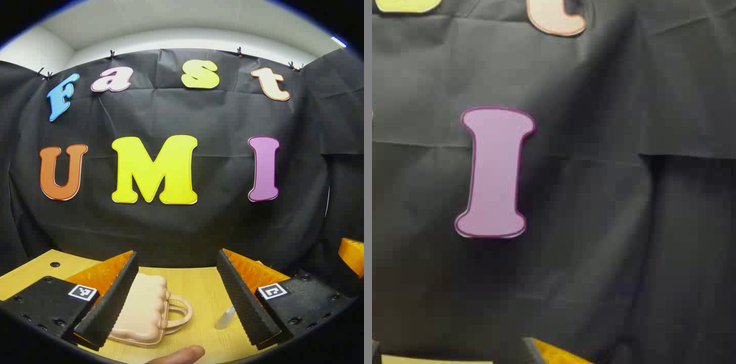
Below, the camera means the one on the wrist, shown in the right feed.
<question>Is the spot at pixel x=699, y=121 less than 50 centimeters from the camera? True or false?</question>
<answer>false</answer>
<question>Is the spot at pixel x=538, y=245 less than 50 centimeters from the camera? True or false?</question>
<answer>false</answer>
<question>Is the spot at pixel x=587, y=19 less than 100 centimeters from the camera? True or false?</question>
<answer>true</answer>
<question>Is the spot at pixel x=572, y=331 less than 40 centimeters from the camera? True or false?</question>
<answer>false</answer>
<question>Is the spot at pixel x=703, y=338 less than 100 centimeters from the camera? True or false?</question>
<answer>true</answer>
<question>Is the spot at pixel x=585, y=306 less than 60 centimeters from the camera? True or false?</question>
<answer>false</answer>
